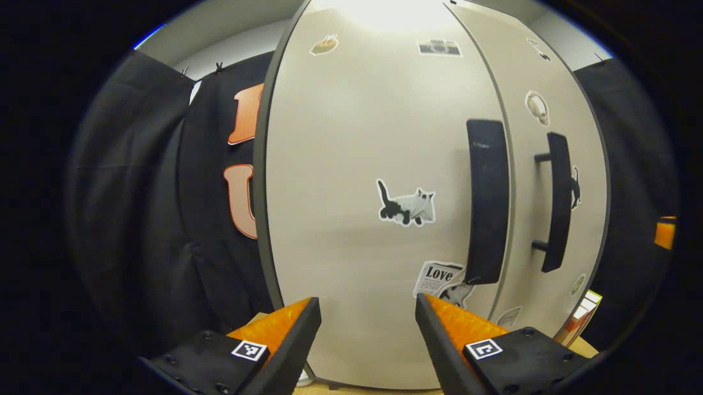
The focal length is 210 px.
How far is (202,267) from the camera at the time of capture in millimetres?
747

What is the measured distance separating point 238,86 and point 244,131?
1.173 ft

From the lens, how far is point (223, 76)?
82.5cm

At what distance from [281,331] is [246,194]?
0.787 meters

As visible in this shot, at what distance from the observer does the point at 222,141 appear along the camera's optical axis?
78.8 centimetres

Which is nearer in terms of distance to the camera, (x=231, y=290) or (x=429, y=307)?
(x=429, y=307)

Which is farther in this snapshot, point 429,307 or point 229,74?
point 229,74

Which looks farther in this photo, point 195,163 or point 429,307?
point 195,163

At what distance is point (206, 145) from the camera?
79.0cm

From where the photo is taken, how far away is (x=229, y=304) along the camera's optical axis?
0.769 meters

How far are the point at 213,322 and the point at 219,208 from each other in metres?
0.681

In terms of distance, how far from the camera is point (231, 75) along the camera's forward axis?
32.22 inches

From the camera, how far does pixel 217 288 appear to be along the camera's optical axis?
76.0 cm

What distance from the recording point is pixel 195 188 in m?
0.770

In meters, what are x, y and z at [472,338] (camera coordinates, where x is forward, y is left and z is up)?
(0.068, -0.061, -0.082)

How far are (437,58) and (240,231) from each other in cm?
91.9

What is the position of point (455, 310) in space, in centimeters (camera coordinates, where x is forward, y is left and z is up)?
(10.4, -6.8, -8.4)
